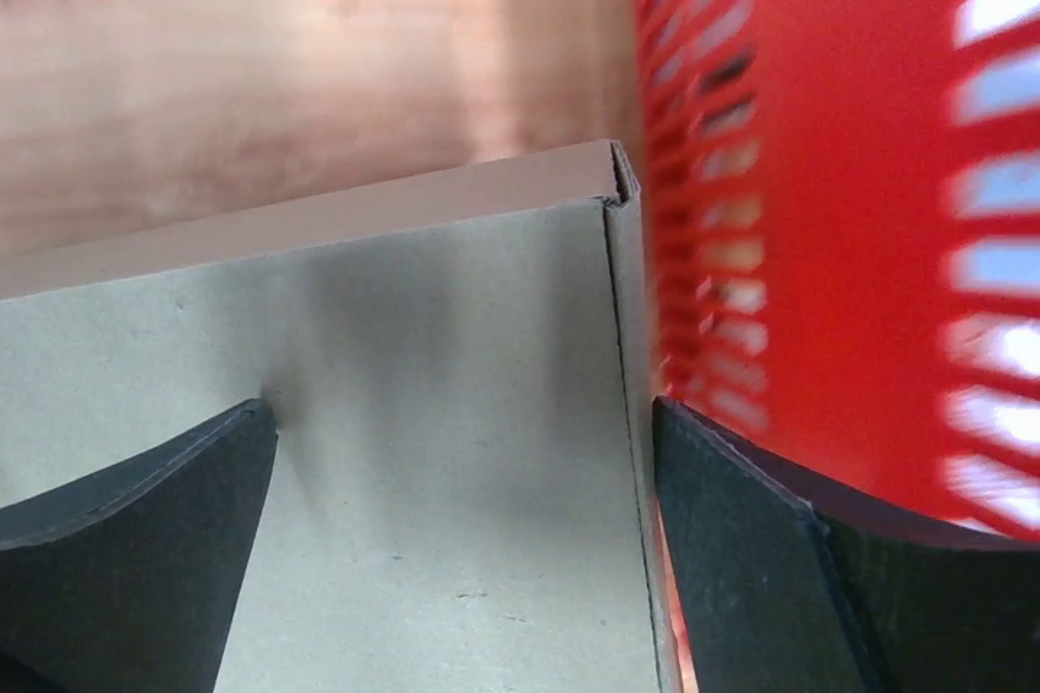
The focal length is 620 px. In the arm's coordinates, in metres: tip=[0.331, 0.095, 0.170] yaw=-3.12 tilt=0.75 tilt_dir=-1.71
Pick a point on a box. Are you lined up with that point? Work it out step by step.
Box: at (418, 303)
Spot straight below the gripper: (431, 417)
Offset right in the picture ~ -0.003 m
Offset up in the picture ~ 0.028 m
Picture right, in the arm's axes = (cos(yaw), sin(yaw)) = (cos(-3.12), sin(-3.12)) = (-1.000, -0.022)
Picture up, in the arm's axes = (-sin(yaw), cos(yaw)) = (0.022, -1.000)
Move = offset right * picture right + offset up * picture up = -0.003 * (-1.000, -0.022) + 0.028 * (0.022, -1.000) = (0.004, -0.028) m
Target = tip + move = (0.331, 0.095) + (0.004, -0.028) = (0.335, 0.067) m
Length of the move = sqrt(0.004**2 + (-0.028)**2) = 0.028 m
Lined up (within 0.02 m)? 0.028 >= 0.02, so no
